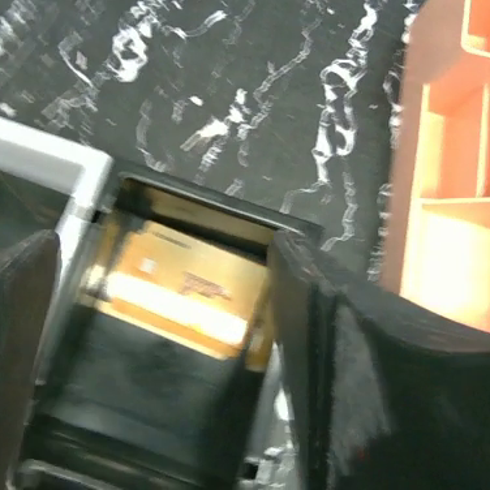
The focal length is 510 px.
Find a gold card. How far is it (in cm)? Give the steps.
Location: (173, 284)
Edge pixels: (177, 341), (216, 246)
Size in the image = √((216 − 177)² + (341 − 246)²) = 103 px
Real size ≈ 6.5 cm
Distance from the camera = focal length × real size ÷ size in the image = 510 × 6.5 ÷ 103 = 32.2 cm
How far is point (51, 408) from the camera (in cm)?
30.0
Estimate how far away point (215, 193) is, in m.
0.272
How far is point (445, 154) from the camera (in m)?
0.344
